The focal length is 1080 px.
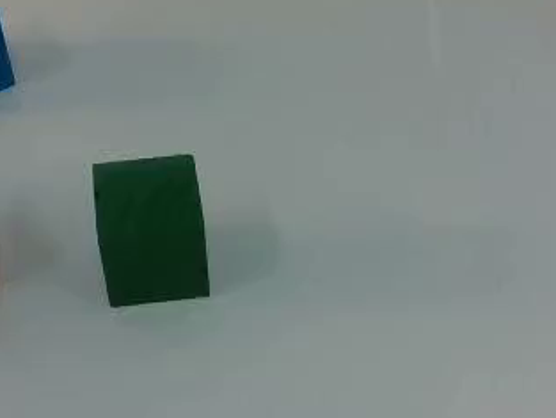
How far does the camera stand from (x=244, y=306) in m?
0.521

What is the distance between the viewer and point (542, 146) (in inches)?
23.86

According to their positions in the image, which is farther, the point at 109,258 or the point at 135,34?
the point at 135,34

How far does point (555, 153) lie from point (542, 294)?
0.104m

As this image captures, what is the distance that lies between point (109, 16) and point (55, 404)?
30.1cm

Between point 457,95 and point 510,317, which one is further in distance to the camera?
point 457,95

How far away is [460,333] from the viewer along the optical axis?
510mm

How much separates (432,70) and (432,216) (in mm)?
123

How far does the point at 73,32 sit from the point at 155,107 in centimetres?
9.2

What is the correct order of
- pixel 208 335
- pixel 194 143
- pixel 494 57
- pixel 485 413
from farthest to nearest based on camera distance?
1. pixel 494 57
2. pixel 194 143
3. pixel 208 335
4. pixel 485 413

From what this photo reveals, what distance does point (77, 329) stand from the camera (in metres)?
0.510

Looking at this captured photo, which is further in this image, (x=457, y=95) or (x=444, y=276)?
(x=457, y=95)

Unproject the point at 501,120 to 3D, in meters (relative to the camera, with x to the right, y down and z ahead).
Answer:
(0.124, -0.049, 0.622)

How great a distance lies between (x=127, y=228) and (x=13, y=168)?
0.437ft

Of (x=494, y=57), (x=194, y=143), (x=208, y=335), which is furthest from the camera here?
(x=494, y=57)

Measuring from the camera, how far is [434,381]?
0.489 meters

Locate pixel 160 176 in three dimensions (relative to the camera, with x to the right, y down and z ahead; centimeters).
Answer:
(-5.4, -1.5, 50.5)

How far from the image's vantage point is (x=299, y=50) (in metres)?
0.669

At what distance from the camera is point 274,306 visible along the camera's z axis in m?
0.521

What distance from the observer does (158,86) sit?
25.39 inches

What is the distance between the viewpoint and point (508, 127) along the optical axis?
2.025 feet

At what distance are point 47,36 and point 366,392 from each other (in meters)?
0.328

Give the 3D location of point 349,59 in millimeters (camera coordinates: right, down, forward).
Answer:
(42, -88, 663)
